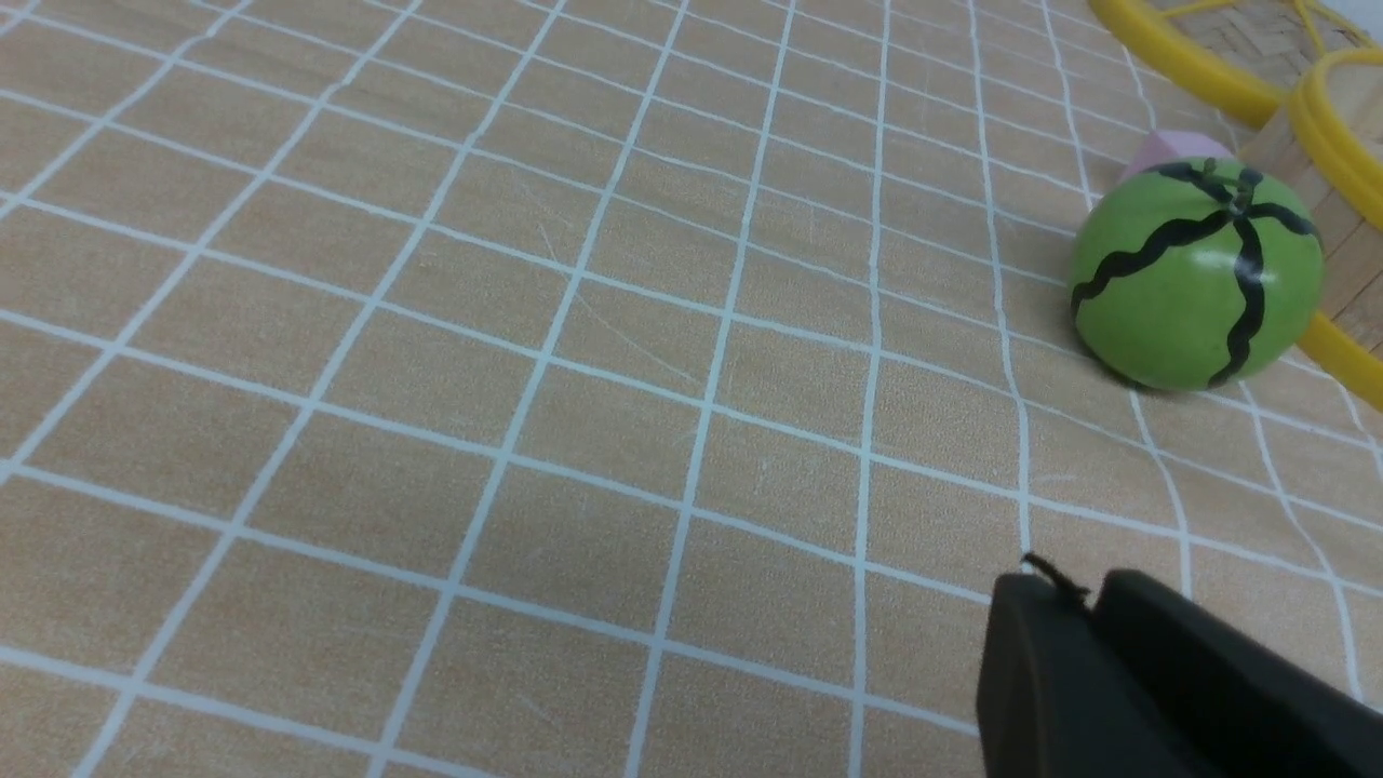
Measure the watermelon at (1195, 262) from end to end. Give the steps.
Physical span ≈ 7.2 cm
Edges: (1195, 160), (1195, 389)
Span in the image = 389 − 160 = 229 px
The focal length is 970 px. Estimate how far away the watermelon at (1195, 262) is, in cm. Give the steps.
Distance from the camera = focal length × physical span ÷ span in the image = 970 × 7.2 ÷ 229 = 30.5 cm
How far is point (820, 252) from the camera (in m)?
0.339
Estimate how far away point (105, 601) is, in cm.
19.2
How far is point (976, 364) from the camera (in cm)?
31.9
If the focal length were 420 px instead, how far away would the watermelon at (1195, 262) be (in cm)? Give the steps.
Distance from the camera = focal length × physical span ÷ span in the image = 420 × 7.2 ÷ 229 = 13.2 cm
